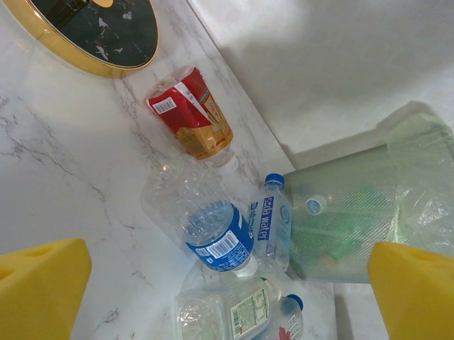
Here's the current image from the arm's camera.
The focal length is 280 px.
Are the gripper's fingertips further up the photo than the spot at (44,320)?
yes
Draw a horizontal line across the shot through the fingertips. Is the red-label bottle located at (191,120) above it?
yes
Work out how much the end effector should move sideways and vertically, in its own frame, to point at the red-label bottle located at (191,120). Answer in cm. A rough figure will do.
4 centimeters to the left, 3 centimeters down
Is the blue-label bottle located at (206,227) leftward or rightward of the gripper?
left
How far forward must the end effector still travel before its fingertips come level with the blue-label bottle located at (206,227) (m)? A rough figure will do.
0.15 meters
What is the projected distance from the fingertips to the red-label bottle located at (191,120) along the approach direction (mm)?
207 millimeters
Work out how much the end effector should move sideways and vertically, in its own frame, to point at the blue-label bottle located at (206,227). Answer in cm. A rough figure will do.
2 centimeters to the left, 12 centimeters down
